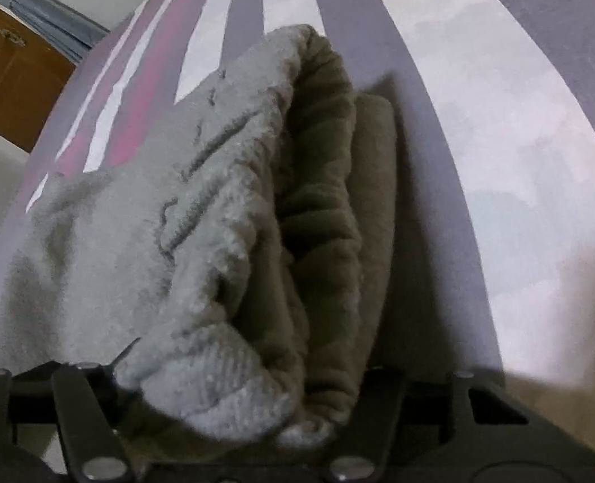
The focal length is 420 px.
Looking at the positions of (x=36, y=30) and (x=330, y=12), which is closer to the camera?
(x=330, y=12)

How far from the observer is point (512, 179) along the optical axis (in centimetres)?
13.3

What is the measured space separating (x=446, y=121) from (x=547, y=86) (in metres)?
0.048

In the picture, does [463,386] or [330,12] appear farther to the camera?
[330,12]

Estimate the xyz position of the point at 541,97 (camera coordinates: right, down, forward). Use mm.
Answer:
(98, -56, 137)

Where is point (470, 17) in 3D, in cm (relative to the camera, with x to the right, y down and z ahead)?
(9.2, -11.2, 17.8)

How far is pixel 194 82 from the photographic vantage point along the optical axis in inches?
14.21

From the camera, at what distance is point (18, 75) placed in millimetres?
1839

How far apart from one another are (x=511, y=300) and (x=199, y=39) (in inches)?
17.06

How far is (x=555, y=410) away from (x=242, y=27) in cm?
38.2

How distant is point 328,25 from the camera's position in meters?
0.259

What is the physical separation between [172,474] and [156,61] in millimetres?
553

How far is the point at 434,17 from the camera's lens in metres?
0.195

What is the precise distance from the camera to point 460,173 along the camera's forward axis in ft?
0.486

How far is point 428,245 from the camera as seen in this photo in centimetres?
14.3

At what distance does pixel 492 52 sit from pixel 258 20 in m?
0.247

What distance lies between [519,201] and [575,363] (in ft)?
0.189

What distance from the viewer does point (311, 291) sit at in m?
0.105

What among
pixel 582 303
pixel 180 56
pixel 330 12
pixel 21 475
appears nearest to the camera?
pixel 21 475

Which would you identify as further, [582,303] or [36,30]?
[36,30]

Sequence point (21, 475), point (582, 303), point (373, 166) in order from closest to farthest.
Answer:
1. point (21, 475)
2. point (582, 303)
3. point (373, 166)

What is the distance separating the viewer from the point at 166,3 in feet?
2.337

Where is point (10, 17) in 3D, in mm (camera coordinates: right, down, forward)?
(-1416, -1189, 1535)
